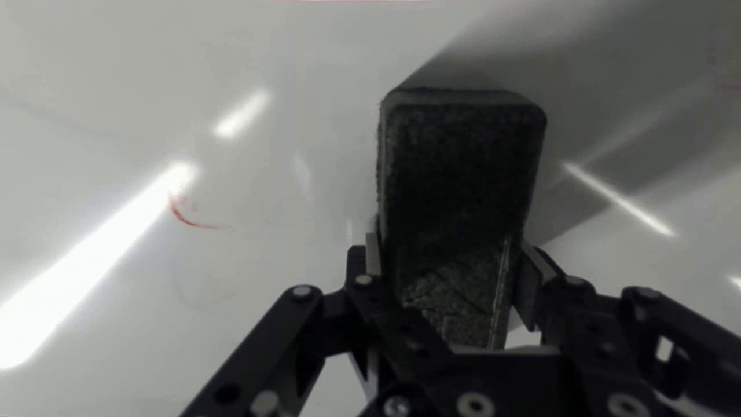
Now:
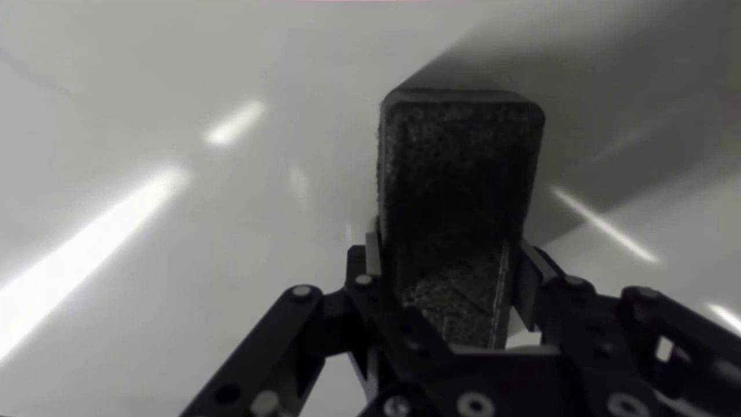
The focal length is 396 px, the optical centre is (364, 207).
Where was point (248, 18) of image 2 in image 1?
[206, 28]
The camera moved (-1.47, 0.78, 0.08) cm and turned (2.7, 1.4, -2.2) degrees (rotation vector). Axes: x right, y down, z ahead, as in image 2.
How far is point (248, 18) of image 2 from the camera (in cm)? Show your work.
Same point in image 1: (206, 28)
Lens distortion: small
Without the rotation = (206, 28) rotated by (-2.7, -1.4, 2.2) degrees = (205, 42)
Disparity in x = 205 - 248 = -43 px
Pixels from centre = 205 - 364 = -159 px
Depth = (focal length * move right - pixels from centre * move ahead) / disparity = (396 * (-1.47) - (-159) * 0.08) / (-43) = (-582.12 - (-12.72)) / (-43) = -569.4 / (-43) = 13.2 cm
